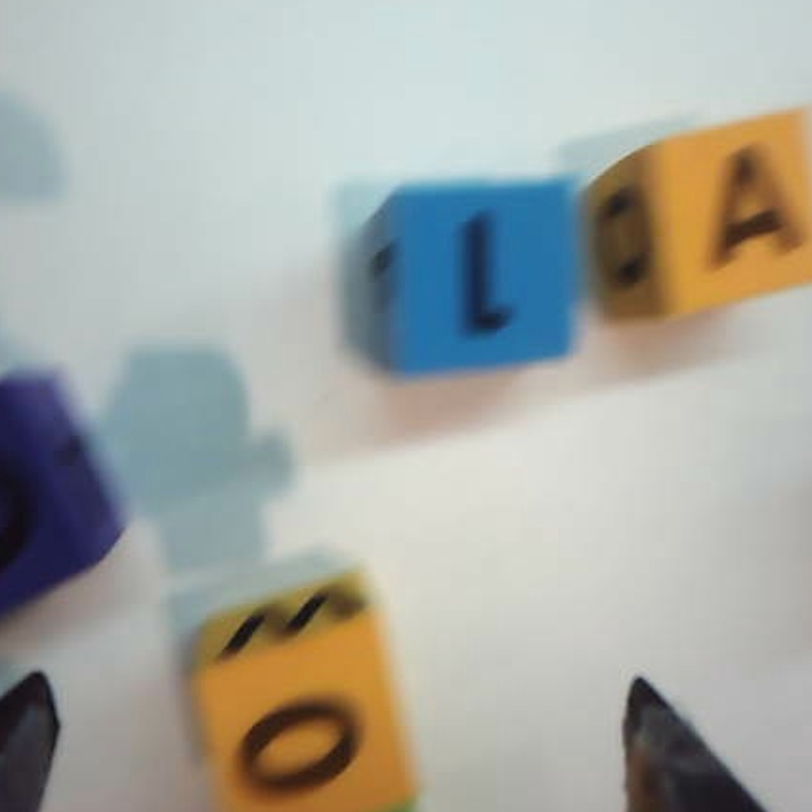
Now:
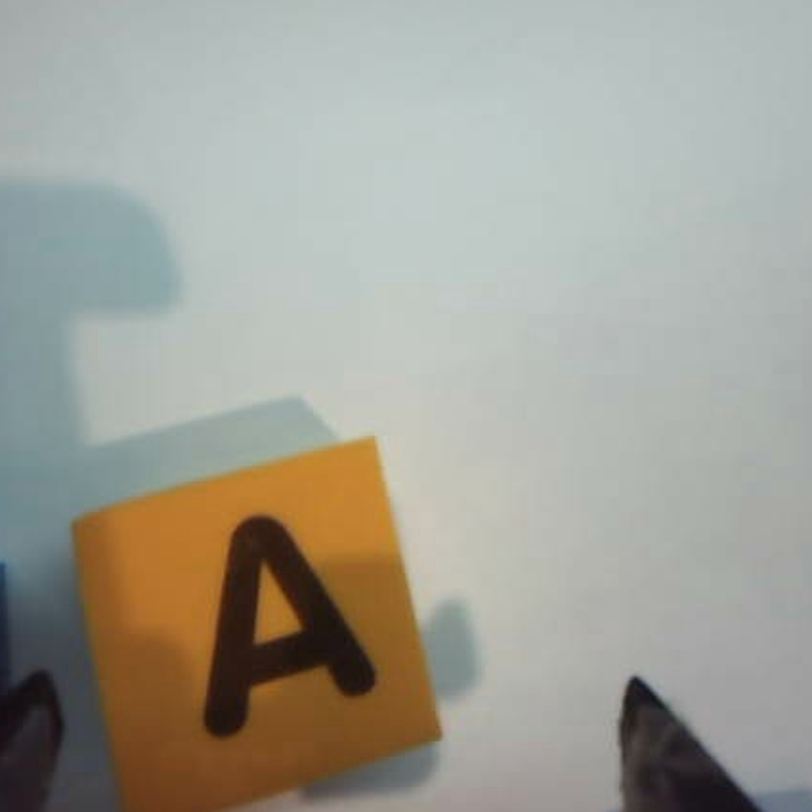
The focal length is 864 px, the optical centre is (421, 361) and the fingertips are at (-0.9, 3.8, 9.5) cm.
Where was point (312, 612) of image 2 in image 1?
[769, 202]
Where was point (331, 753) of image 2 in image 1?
[761, 287]
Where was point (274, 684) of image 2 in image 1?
[741, 245]
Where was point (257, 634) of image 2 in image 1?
[735, 215]
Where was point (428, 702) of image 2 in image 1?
out of view
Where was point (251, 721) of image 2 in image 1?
[726, 266]
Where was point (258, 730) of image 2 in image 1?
[728, 272]
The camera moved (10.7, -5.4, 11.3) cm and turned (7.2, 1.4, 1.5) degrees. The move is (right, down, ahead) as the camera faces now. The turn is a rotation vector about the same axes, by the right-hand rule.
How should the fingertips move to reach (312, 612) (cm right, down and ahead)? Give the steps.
In image 1: (769, 202)
Lens distortion: small
Without the rotation = (769, 202) rotated by (-7.2, -1.4, -1.5) degrees = (737, 305)
Parallax in x = 737 - 312 = 425 px
Pixels from centre = 737 - 421 = 316 px
Depth = (focal length * move right - pixels from centre * move ahead) / parallax = (864 * 10.7 - 316 * 11.3) / 425 = (9244.8 - 3570.8) / 425 = 5674 / 425 = 13.4 cm
Right of the camera = (x - centre x) * depth / focal length = (312 - 421) * 13.4 / 864 = -1.7 cm
Down from the camera = (y - centre y) * depth / focal length = (612 - 361) * 13.4 / 864 = 3.9 cm
From the fingertips = (right, down, depth) - fingertips = (-1.7, 3.9, 13.4) - (-0.9, 3.8, 9.5) = (-0.8, 0.1, 3.9) cm
Is that point where the fingertips would close? no
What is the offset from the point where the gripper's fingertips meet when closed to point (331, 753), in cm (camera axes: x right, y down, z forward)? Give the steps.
In image 1: (761, 287)
Lens distortion: small
Without the rotation = (761, 287) rotated by (-7.2, -1.4, -1.5) degrees = (735, 387)
Parallax in x = 735 - 331 = 404 px
Pixels from centre = 735 - 421 = 314 px
Depth = (focal length * move right - pixels from centre * move ahead) / parallax = (864 * 10.7 - 314 * 11.3) / 404 = (9244.8 - 3548.2) / 404 = 5696.6 / 404 = 14.1 cm
Right of the camera = (x - centre x) * depth / focal length = (331 - 421) * 14.1 / 864 = -1.5 cm
Down from the camera = (y - centre y) * depth / focal length = (753 - 361) * 14.1 / 864 = 6.4 cm
From the fingertips = (right, down, depth) - fingertips = (-1.5, 6.4, 14.1) - (-0.9, 3.8, 9.5) = (-0.6, 2.6, 4.6) cm
Is that point where the fingertips would close? no
